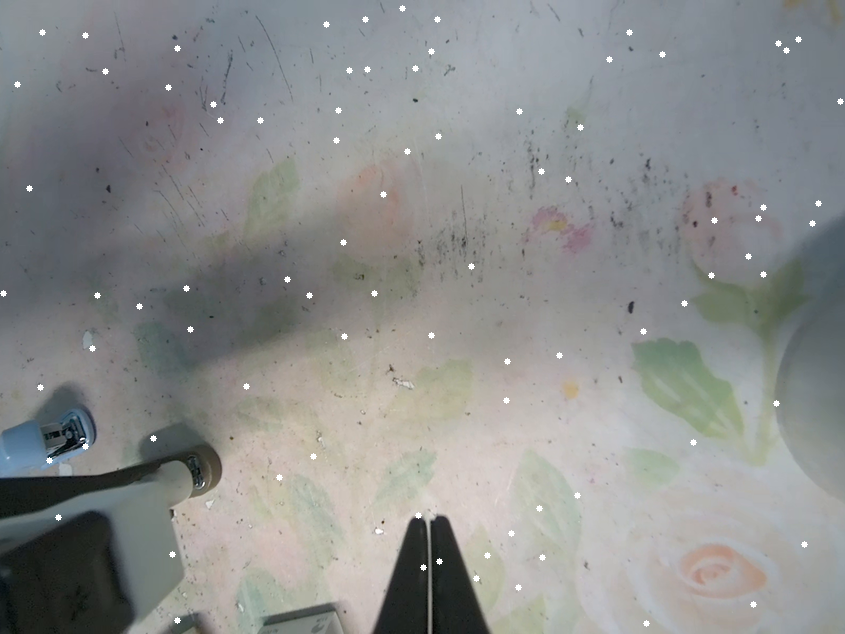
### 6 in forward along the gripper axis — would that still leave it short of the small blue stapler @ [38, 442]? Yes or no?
no

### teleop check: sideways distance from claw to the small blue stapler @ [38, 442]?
left: 9 in

